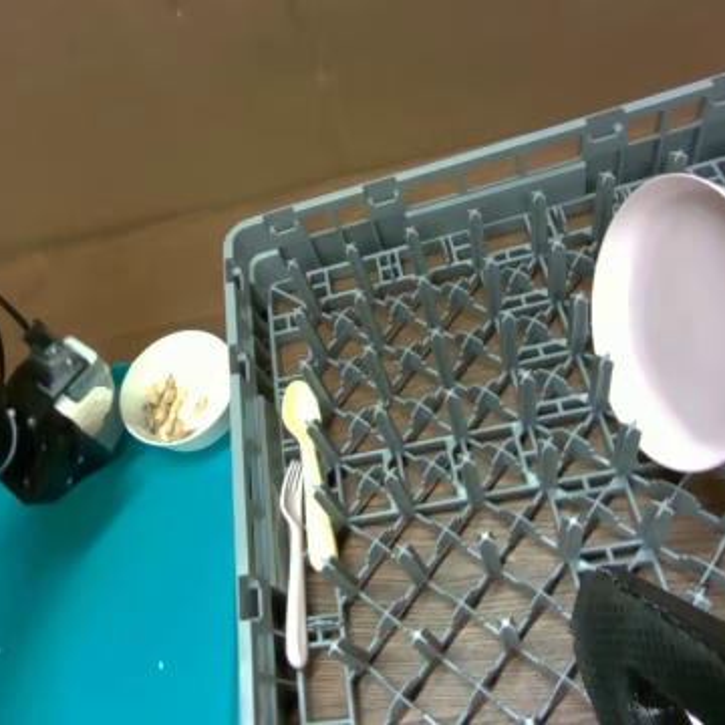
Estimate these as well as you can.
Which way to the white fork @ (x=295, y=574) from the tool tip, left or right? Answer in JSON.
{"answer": "right"}

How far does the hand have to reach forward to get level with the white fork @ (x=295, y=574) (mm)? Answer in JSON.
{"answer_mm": 315}

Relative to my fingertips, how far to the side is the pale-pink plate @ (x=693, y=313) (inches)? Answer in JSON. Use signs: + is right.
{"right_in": 10.6}

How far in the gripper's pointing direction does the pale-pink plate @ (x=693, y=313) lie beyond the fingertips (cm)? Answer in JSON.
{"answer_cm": 32.0}

